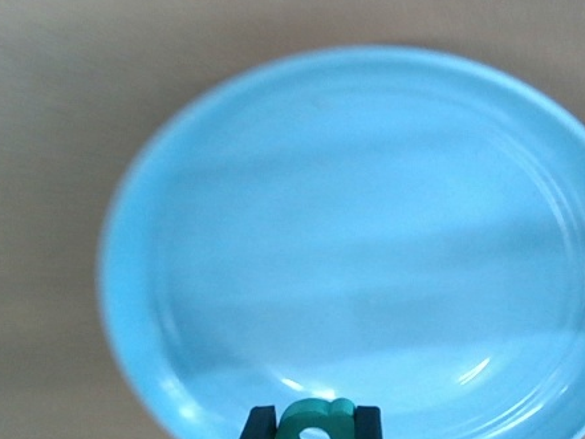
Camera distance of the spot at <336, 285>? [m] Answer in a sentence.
The spot at <336, 285> sits about 0.200 m away.
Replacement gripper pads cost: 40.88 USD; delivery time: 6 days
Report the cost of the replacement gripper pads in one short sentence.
The replacement gripper pads cost 40.88 USD.
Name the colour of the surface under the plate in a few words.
Brownish tan
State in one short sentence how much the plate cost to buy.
I can't tell from the photo what the plate cost.
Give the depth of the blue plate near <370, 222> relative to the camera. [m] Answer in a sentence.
I'd say 0.187 m.
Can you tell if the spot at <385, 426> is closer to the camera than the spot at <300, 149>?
No
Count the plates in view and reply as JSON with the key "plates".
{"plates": 1}
